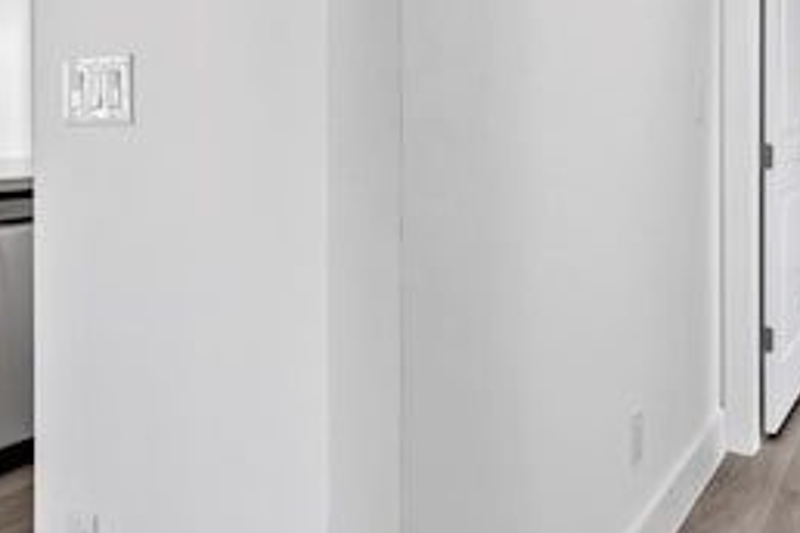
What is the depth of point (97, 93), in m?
1.551
